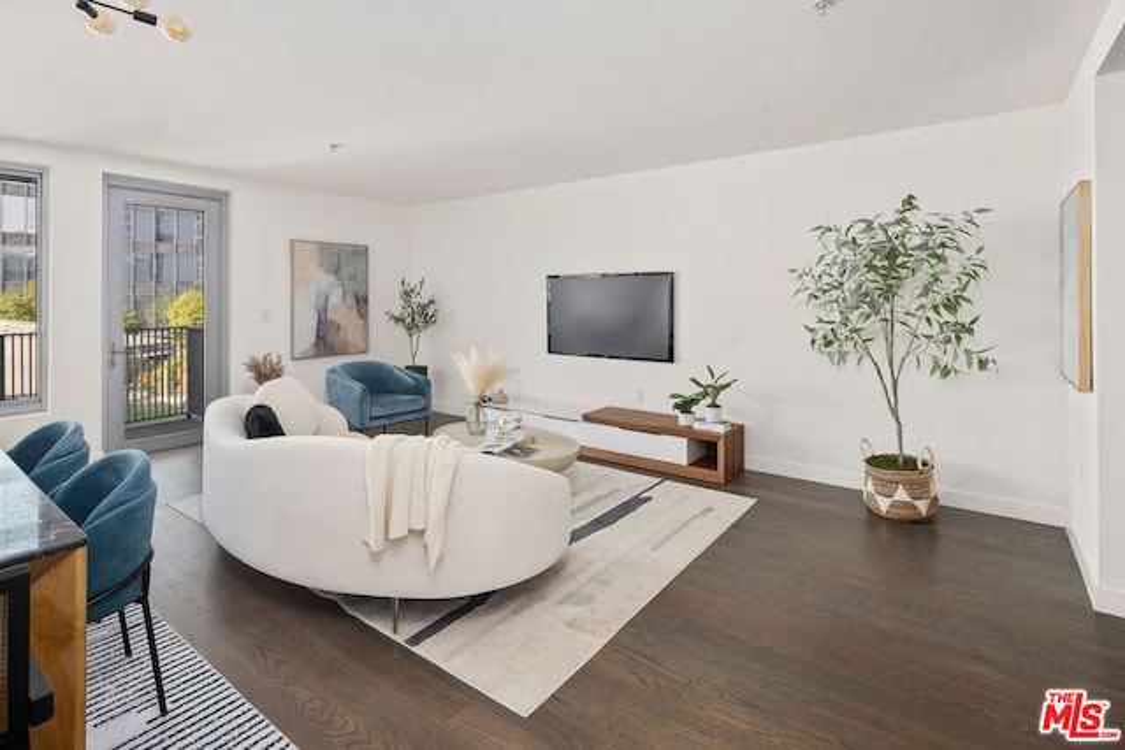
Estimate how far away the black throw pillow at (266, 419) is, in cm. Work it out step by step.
Endpoints: (243, 428), (283, 428)
Physical size ≈ 18.4 cm
Size in the image = 283 - 243 = 40 px
Focal length ≈ 600 px
Depth = focal length × physical size / size in the image = 600 × 18.4 / 40 = 276.0 cm
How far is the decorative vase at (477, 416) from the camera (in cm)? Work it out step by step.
Endpoints: (476, 401), (476, 435)
Physical size ≈ 24.6 cm
Size in the image = 435 - 401 = 34 px
Depth = focal length × physical size / size in the image = 600 × 24.6 / 34 = 434.1 cm
